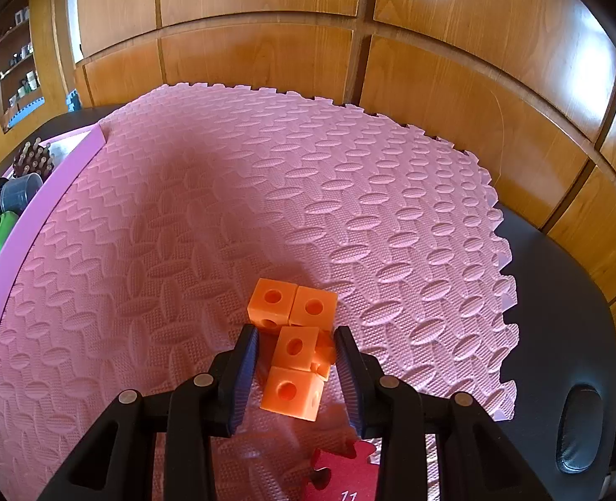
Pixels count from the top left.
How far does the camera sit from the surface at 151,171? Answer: 19.7 cm
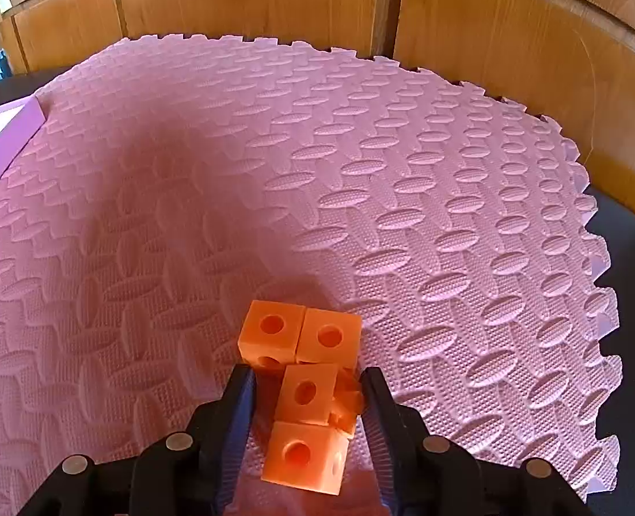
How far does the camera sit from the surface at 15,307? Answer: 13.1 cm
